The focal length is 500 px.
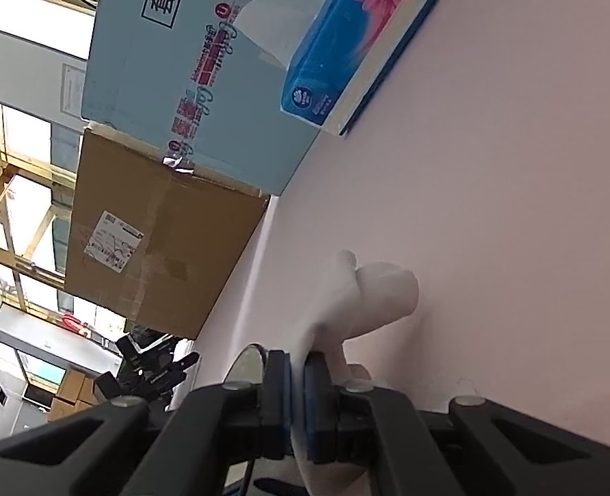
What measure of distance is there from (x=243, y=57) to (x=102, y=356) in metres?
5.111

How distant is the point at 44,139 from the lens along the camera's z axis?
3416mm

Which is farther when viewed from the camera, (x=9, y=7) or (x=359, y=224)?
(x=9, y=7)

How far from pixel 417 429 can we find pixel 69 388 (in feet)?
18.130

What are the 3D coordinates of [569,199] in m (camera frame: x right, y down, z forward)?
(0.081, -0.015, 0.141)

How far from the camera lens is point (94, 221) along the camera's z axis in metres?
0.792

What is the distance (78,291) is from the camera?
3.051ft

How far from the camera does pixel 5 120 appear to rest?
10.679ft

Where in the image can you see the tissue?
(356,306)

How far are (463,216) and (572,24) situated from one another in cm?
9.1

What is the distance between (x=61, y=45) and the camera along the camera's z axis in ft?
6.783

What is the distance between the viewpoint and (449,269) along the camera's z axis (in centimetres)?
19.7

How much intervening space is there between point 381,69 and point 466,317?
0.851 feet

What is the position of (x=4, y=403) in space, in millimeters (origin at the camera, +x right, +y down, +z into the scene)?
(-3193, 1676, 4564)

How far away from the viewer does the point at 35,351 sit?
479.8 cm

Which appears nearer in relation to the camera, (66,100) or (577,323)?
(577,323)

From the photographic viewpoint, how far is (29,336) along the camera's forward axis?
4770mm

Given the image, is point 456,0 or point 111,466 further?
point 456,0
